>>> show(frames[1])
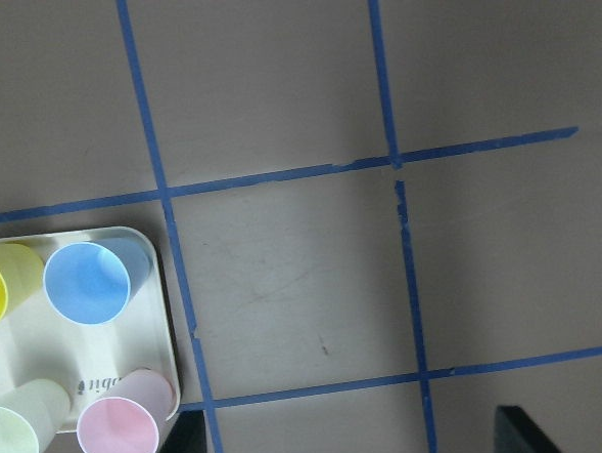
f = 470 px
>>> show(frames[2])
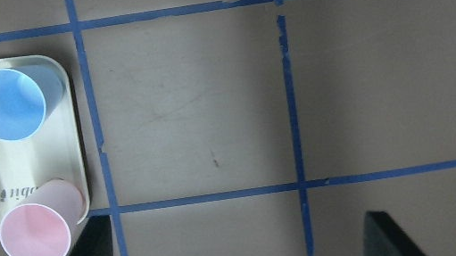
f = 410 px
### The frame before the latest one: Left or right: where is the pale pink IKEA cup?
left

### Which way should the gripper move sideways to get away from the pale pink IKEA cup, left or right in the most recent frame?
right

